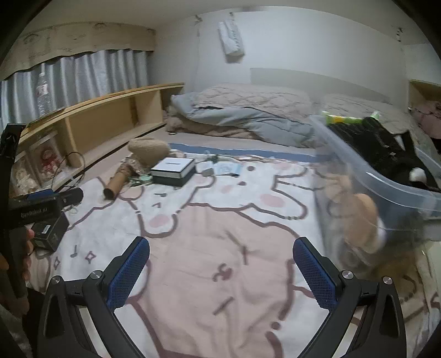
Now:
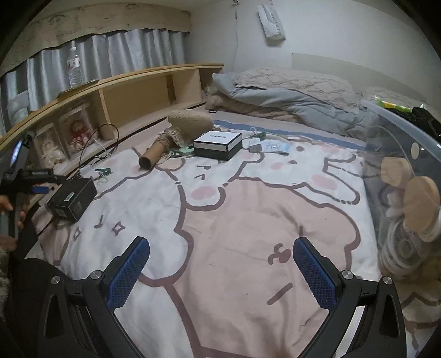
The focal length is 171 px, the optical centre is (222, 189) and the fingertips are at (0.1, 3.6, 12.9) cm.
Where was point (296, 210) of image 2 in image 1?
[241, 232]
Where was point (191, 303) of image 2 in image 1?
[152, 316]
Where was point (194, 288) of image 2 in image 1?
[153, 304]
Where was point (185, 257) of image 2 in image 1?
[145, 279]
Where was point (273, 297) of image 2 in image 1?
[217, 309]
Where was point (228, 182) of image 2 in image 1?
[181, 209]
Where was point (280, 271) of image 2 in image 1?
[223, 287]
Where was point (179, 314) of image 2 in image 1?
[145, 325]
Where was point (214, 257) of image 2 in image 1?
[168, 278]
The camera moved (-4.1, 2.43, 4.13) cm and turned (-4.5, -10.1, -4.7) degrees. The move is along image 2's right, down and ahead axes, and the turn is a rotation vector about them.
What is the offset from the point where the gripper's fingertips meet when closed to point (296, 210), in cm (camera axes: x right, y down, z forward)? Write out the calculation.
Same point in image 1: (241, 232)
Lens distortion: too large to triangulate
Depth ≈ 26.5 cm
Right of the camera ≈ 12.5 cm
Down from the camera ≈ 3.5 cm
Offset = (right, down, depth) - fingertips = (12.5, 3.5, 26.5) - (0.1, 3.6, 12.9) = (12.4, -0.1, 13.6) cm
Between the fingers? no
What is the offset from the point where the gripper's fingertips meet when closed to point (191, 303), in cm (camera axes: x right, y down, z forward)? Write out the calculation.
Same point in image 1: (152, 316)
Lens distortion: too large to triangulate
Depth ≈ 15.8 cm
Right of the camera ≈ -3.4 cm
Down from the camera ≈ 12.8 cm
Offset = (right, down, depth) - fingertips = (-3.4, 12.8, 15.8) - (0.1, 3.6, 12.9) = (-3.5, 9.2, 2.9) cm
Between the fingers? no
